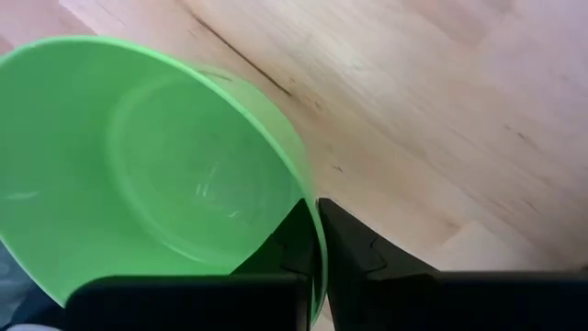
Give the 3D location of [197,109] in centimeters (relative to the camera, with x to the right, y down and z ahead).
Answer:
(-4.0, -2.3, 12.6)

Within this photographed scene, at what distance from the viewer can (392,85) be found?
111 mm

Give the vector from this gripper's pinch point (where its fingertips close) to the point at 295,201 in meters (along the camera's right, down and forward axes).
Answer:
(-0.010, -0.003, 0.020)

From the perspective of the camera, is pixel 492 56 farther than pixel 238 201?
No

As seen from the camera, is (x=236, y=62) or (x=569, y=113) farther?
(x=236, y=62)

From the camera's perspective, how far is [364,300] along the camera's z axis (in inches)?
2.40

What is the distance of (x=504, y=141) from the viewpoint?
0.340 feet

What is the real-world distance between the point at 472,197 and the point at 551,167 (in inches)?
1.02

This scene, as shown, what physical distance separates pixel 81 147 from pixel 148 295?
12.3 cm

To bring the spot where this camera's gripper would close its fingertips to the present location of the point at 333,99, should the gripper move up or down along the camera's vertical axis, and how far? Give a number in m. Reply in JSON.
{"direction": "up", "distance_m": 0.045}

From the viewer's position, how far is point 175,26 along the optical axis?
5.39 inches

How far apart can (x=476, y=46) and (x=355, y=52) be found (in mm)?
40

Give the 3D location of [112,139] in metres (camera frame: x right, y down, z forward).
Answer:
(-0.081, -0.012, 0.133)

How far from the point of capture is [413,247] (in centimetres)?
12.9

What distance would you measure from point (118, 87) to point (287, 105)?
6.8 cm

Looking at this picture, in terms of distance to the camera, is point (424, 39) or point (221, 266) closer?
point (424, 39)

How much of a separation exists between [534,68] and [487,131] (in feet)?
0.07

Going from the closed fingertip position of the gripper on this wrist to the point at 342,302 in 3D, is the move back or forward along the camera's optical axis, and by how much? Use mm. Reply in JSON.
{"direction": "back", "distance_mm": 33}

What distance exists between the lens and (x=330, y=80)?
0.392ft

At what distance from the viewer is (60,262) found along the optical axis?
0.12m

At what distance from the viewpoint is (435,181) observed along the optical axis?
117 millimetres

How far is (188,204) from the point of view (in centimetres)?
14.4

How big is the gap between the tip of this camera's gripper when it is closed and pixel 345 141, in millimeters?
34

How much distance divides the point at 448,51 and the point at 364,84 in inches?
1.19

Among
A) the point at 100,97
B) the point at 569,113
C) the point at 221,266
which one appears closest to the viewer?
the point at 569,113

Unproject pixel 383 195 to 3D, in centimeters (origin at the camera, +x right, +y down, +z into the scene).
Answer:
(3.8, 1.3, 12.6)

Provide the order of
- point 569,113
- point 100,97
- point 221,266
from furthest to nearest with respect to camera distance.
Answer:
point 221,266 → point 100,97 → point 569,113
